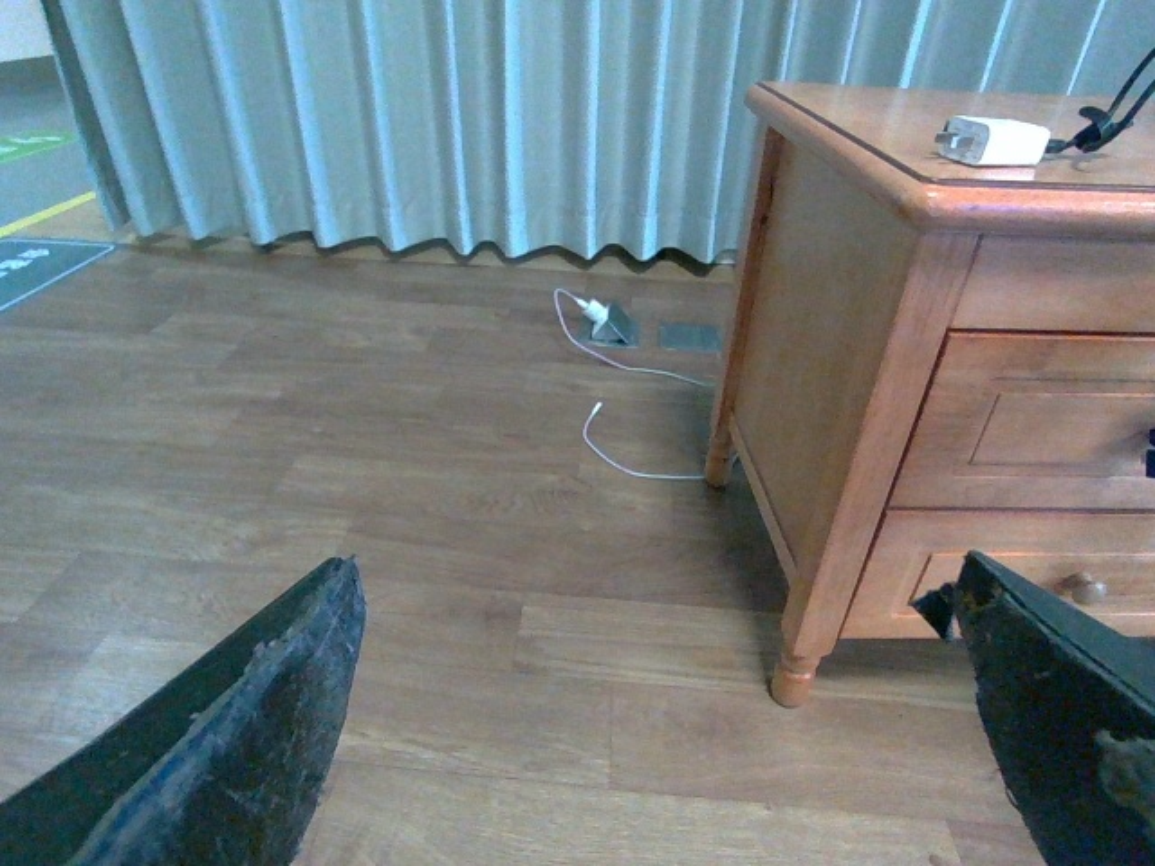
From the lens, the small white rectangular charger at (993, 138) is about 422 mm away.
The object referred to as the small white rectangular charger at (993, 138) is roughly 64 mm long.
